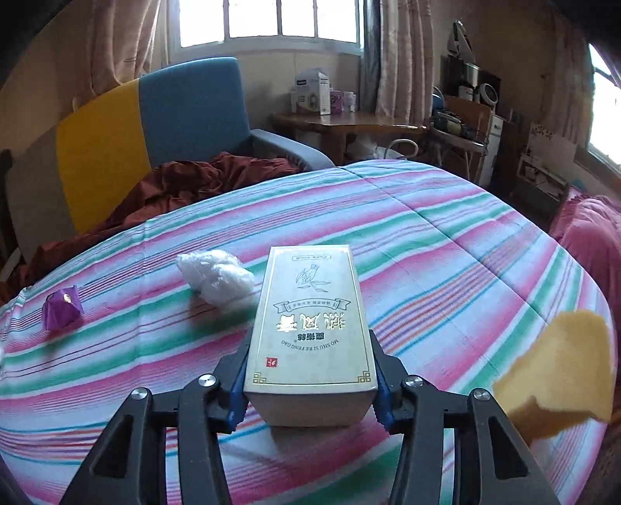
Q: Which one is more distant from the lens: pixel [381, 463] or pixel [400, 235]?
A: Pixel [400, 235].
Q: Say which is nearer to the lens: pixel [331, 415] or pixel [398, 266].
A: Pixel [331, 415].
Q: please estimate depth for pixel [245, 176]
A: About 47.4 cm.
